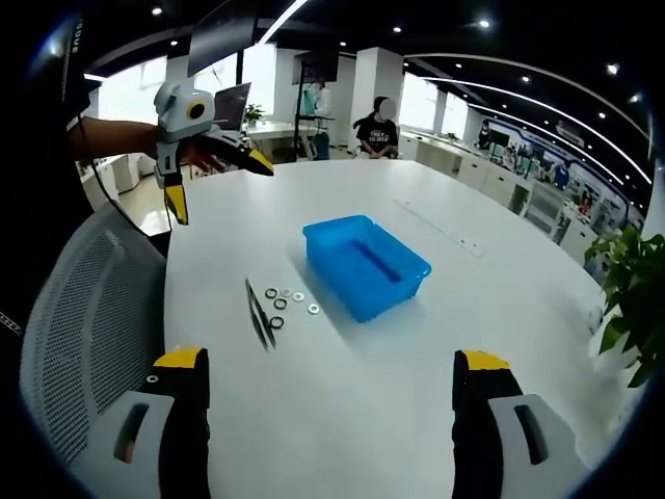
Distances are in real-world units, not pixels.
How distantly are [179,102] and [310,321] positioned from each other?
32.8 cm

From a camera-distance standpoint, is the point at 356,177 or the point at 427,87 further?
the point at 427,87

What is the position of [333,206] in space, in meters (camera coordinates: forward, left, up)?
(0.527, 0.004, 0.116)

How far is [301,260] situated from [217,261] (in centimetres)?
14.4

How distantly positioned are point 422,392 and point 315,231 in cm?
27.3

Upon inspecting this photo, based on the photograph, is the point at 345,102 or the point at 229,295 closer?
the point at 229,295

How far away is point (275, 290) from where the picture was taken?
0.29 metres

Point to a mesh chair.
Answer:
[83,333]

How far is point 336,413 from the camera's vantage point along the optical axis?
0.561ft

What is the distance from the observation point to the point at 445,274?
355 mm

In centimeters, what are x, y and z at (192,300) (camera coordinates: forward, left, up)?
(25.7, 19.9, -6.6)

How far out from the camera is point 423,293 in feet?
1.03

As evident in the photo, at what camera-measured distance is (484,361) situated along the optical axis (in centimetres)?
8.0

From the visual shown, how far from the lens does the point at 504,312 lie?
0.28m

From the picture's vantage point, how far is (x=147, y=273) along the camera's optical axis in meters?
0.26

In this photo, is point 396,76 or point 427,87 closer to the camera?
point 396,76

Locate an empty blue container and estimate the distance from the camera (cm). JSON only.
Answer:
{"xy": [366, 265], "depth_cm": 35.4}

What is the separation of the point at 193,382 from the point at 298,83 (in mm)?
2262

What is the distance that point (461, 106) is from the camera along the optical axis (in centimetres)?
410.4
